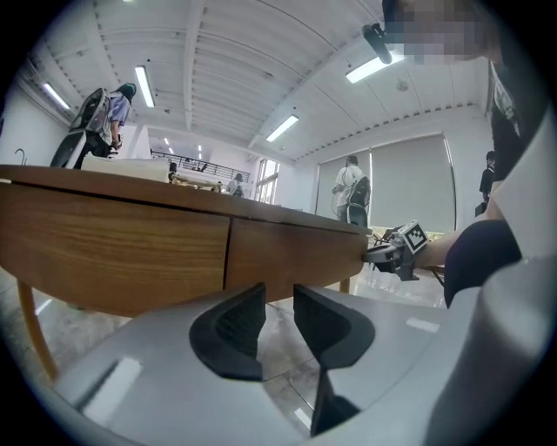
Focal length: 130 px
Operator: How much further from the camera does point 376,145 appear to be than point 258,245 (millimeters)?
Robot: 2341 mm.
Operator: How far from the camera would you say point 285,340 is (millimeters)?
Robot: 402 mm.
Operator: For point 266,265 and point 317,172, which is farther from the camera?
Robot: Point 317,172.
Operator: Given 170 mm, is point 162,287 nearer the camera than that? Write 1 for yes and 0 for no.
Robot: 1
